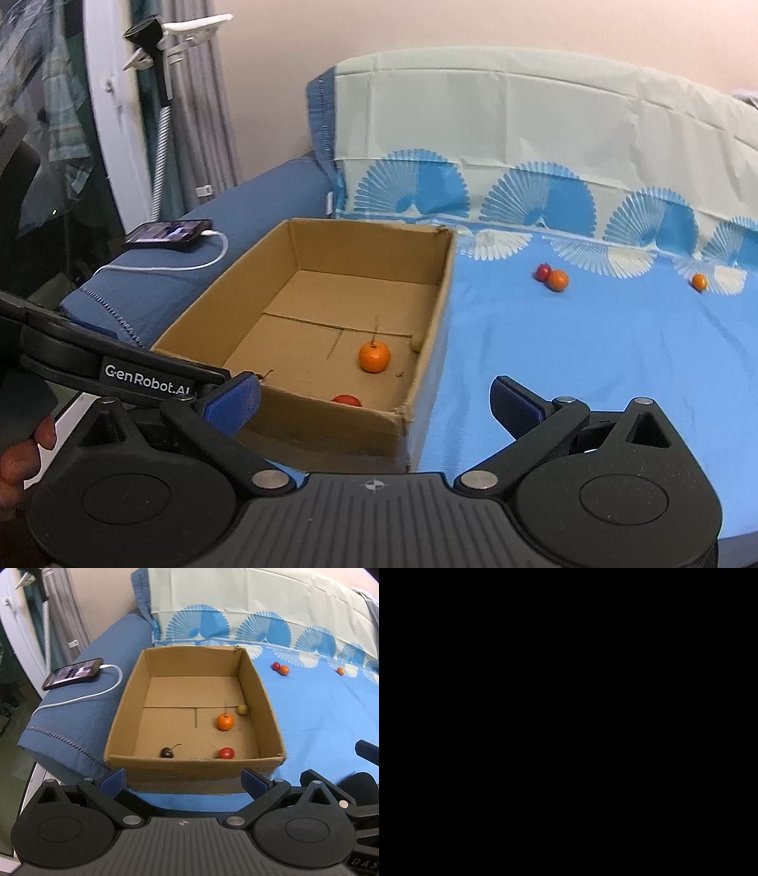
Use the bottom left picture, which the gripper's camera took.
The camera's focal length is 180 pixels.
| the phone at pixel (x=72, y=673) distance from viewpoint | 335 millimetres |
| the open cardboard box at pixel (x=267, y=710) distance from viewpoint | 309 millimetres |
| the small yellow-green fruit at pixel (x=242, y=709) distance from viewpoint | 410 millimetres |
